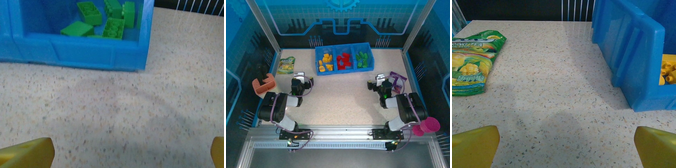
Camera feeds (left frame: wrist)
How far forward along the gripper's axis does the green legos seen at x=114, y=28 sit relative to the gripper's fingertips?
About 20.9 centimeters

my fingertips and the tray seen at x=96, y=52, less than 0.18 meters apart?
Yes

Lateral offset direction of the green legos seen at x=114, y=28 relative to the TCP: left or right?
Left

